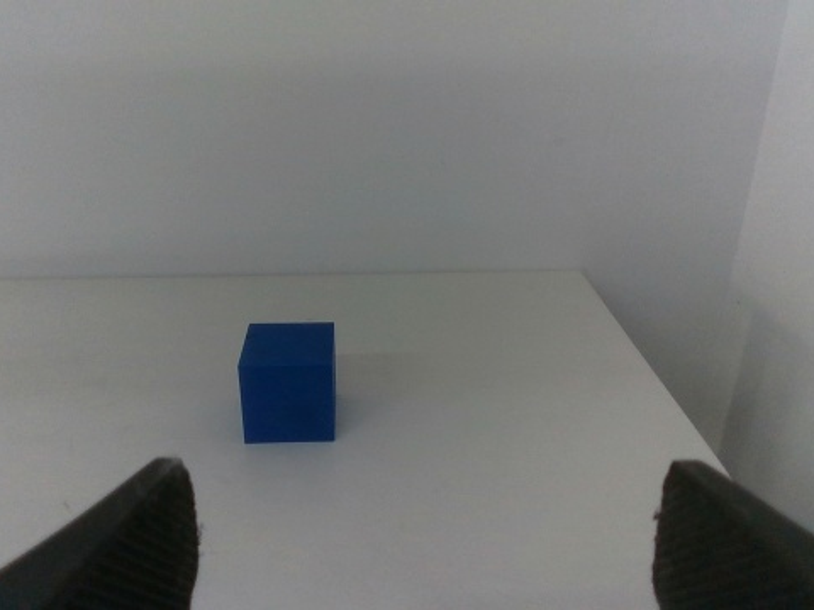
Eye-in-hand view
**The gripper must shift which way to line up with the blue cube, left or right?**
Confirmed: left.

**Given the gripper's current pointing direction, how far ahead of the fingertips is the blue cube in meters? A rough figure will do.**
Roughly 0.27 metres.

